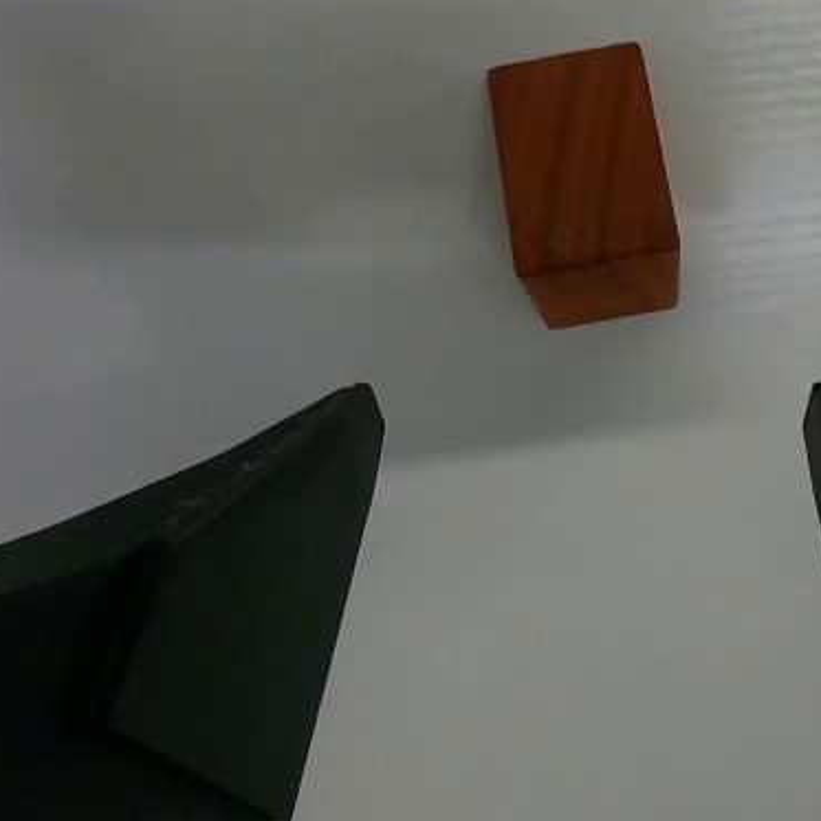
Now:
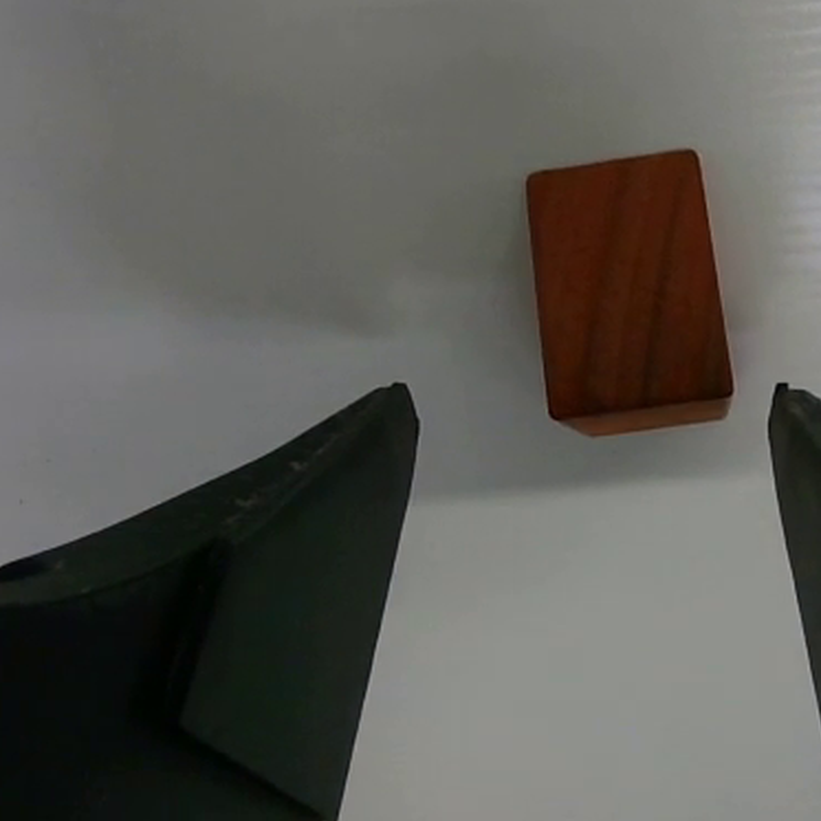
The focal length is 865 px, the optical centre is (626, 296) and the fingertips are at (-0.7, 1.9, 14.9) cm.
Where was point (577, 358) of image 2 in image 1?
[539, 221]
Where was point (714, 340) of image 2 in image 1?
[661, 201]
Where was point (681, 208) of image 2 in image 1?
[627, 91]
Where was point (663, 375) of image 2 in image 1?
[617, 234]
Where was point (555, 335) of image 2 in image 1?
[518, 201]
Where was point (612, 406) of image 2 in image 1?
[572, 263]
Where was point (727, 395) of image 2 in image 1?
[675, 248]
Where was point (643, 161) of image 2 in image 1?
[593, 54]
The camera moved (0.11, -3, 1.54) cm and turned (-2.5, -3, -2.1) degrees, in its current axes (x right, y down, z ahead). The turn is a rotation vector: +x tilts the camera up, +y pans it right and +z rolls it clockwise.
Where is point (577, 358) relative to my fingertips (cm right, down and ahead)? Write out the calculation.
In image 1: (539, 221)
Lens distortion: small
With the camera's turn undone = (539, 221) rotated by (2.5, 3, 2.1) degrees = (588, 181)
Disparity in y = 181 − 358 = -177 px
Pixels from centre = 181 − 296 = -115 px
Depth = (focal length × move down − pixels from centre × move ahead) / disparity = (865 × (-3) − (-115) × 1.54) / (-177) = (-2595 − (-177.1)) / (-177) = -2417.9 / (-177) = 13.7 cm
Right of the camera = (x − centre x) × depth / focal length = (577 − 626) × 13.7 / 865 = -0.8 cm
Down from the camera = (y − centre y) × depth / focal length = (358 − 296) × 13.7 / 865 = 1.0 cm
From the fingertips = (right, down, depth) − fingertips = (-0.8, 1.0, 13.7) − (-0.7, 1.9, 14.9) = (-0.1, -0.9, -1.2) cm
Between the fingers? maybe
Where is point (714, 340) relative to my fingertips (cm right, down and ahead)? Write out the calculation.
In image 1: (661, 201)
Lens distortion: small
With the camera's turn undone = (661, 201) rotated by (2.5, 3, 2.1) degrees = (711, 164)
Disparity in y = 164 − 340 = -176 px
Pixels from centre = 164 − 296 = -132 px
Depth = (focal length × move down − pixels from centre × move ahead) / disparity = (865 × (-3) − (-132) × 1.54) / (-176) = (-2595 − (-203.28)) / (-176) = -2391.72 / (-176) = 13.6 cm
Right of the camera = (x − centre x) × depth / focal length = (714 − 626) × 13.6 / 865 = 1.4 cm
Down from the camera = (y − centre y) × depth / focal length = (340 − 296) × 13.6 / 865 = 0.7 cm
From the fingertips = (right, down, depth) − fingertips = (1.4, 0.7, 13.6) − (-0.7, 1.9, 14.9) = (2.1, -1.2, -1.3) cm
Between the fingers? maybe
